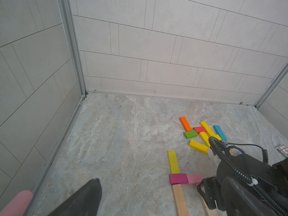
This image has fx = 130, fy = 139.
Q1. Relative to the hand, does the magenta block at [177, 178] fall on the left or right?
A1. right

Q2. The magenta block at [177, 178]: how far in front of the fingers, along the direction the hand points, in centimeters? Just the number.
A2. 22.4

